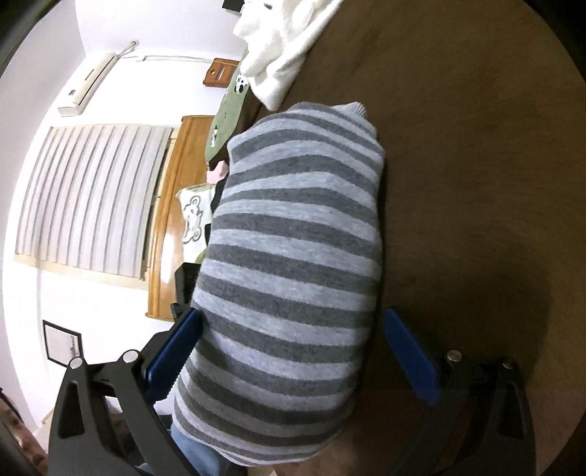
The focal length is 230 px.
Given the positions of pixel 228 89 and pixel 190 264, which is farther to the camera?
pixel 228 89

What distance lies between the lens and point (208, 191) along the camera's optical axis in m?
1.271

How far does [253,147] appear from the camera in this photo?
125 millimetres

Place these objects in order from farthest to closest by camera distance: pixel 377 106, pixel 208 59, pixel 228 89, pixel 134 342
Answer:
pixel 208 59 → pixel 134 342 → pixel 228 89 → pixel 377 106

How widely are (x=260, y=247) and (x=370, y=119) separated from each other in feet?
0.432

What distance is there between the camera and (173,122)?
1.446 meters

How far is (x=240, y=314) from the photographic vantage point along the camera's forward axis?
0.102 meters

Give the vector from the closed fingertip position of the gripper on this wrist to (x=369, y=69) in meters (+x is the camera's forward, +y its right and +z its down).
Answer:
(0.014, 0.067, -0.189)

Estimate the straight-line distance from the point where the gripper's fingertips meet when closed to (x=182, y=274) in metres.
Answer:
0.254

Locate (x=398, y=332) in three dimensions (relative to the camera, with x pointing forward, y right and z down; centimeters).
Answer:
(9.2, 5.1, 4.1)

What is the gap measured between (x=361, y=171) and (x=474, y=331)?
0.337 ft

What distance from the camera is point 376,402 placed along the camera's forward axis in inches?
4.36

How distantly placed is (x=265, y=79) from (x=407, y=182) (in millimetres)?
449

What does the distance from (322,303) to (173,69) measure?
249.9cm

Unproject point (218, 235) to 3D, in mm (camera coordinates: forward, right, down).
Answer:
(120, -40, -5)

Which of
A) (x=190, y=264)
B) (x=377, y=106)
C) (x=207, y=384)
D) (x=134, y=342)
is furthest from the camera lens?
(x=134, y=342)

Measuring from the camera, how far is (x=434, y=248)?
3.84 inches

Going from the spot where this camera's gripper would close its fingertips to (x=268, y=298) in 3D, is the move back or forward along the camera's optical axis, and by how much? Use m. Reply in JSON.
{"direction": "back", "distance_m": 0.028}

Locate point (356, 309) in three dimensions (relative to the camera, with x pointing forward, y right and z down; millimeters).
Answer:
(106, 33, 33)

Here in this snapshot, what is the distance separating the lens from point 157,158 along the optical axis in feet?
4.472

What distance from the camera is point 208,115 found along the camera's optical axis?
4.760ft

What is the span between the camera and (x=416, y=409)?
0.082 meters

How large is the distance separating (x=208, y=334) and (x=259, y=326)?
0.100ft

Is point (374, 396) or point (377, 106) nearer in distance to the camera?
point (374, 396)

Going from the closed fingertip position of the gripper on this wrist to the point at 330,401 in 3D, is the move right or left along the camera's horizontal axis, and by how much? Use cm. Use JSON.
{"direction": "right", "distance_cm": 2.0}

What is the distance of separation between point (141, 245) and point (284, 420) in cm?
154.5

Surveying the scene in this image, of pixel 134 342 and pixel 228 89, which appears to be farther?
pixel 134 342
